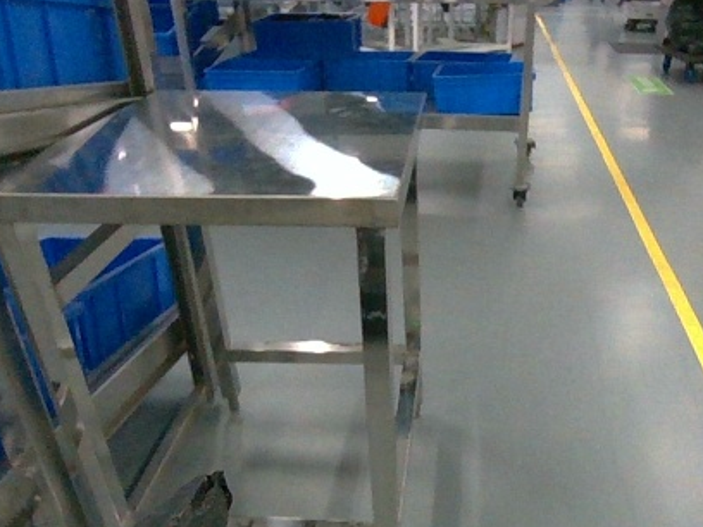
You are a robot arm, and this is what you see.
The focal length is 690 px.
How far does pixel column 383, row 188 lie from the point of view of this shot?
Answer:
Close to 0.882 m.
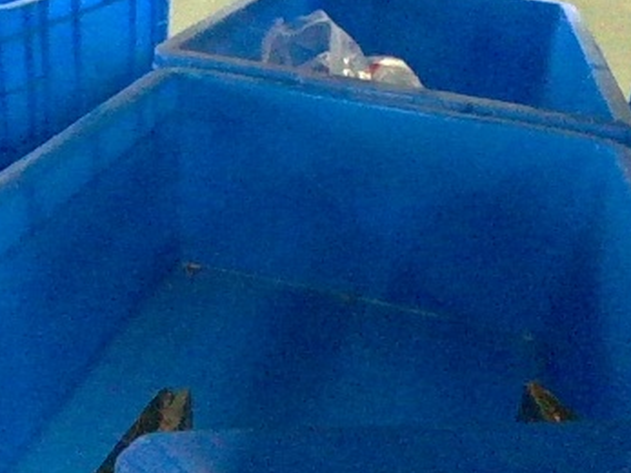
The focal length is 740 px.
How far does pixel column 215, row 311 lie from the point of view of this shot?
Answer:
Close to 0.531 m.
